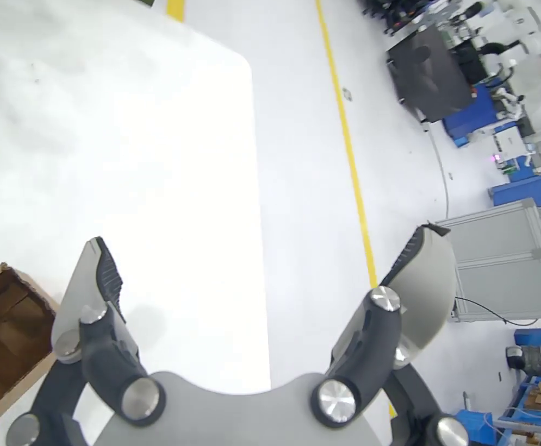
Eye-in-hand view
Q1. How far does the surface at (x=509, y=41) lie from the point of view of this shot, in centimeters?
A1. Around 276.9 cm.

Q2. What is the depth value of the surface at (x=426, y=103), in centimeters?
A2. Maybe 336.7 cm.

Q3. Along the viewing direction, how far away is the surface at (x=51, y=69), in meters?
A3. 0.307 m or so.

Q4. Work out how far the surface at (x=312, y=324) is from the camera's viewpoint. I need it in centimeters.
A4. Somewhere near 137.0 cm.

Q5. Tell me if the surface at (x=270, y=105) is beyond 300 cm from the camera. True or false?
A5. false

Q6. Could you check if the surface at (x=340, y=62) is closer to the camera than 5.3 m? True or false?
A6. true

